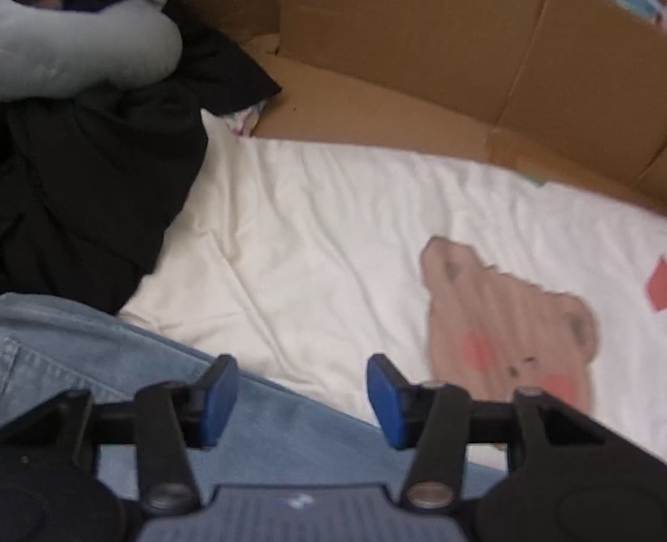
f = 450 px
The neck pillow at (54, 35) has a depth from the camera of 27.0 centimetres.
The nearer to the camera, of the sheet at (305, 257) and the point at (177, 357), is the point at (177, 357).
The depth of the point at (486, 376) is 35.4 centimetres.
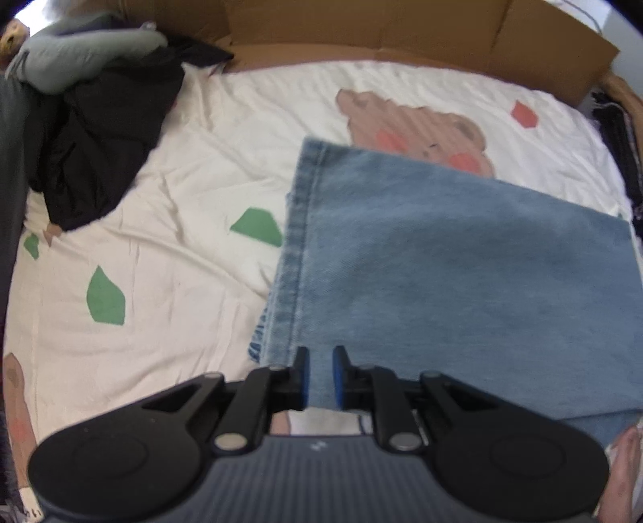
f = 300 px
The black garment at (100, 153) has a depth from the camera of 27.2 centimetres.
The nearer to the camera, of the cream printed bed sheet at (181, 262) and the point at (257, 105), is the cream printed bed sheet at (181, 262).
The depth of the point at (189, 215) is 29.0 centimetres.
